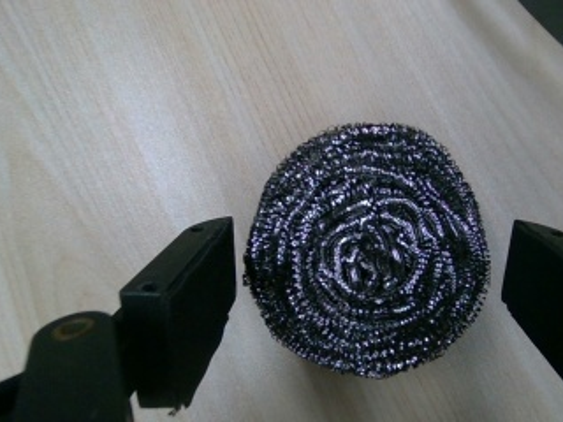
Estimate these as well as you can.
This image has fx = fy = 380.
Can you see the steel scourer?
Answer:
Yes.
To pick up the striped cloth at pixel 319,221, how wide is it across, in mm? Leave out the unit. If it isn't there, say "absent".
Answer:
absent
